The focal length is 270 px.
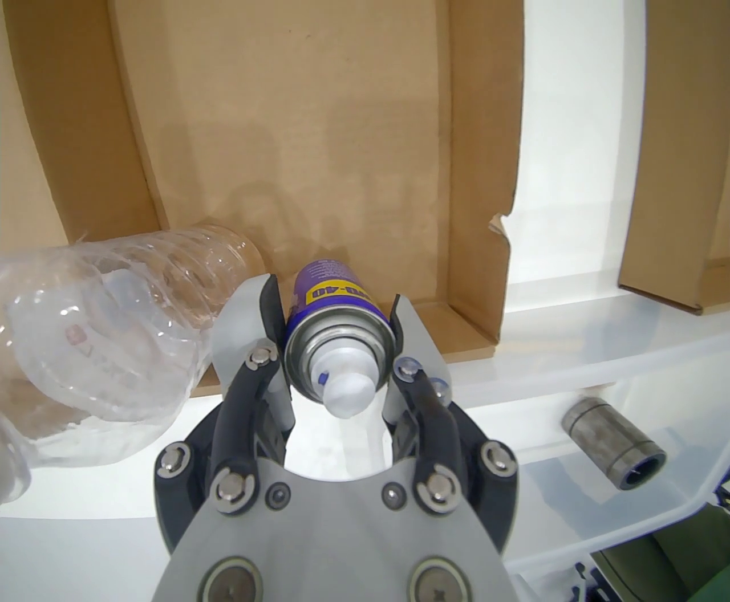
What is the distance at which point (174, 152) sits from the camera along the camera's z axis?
16.8 cm

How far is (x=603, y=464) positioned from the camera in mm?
226

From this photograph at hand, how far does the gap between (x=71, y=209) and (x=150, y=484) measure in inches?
11.35

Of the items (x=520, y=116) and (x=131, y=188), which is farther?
(x=131, y=188)

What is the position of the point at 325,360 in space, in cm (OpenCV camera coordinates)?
(-0.7, 2.0, 9.9)

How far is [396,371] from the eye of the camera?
95 millimetres

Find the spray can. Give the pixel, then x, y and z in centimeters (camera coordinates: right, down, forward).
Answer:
[330,292], at (-0.7, -0.5, 11.7)

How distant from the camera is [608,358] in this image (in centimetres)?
13.6

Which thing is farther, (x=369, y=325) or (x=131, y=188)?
(x=131, y=188)

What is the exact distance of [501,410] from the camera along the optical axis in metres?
0.265

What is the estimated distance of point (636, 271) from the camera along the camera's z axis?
8.03 inches

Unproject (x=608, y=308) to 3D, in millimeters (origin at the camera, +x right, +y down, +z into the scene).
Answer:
(206, 3, 203)

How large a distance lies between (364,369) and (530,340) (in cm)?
13.7

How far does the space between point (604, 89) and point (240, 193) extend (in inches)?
10.36

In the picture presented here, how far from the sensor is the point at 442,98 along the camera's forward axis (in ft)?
0.545

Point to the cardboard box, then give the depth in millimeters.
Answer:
(285,114), 165 millimeters

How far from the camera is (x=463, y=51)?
0.472 feet

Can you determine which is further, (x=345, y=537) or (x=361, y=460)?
(x=361, y=460)

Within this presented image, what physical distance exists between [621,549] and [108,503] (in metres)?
1.244
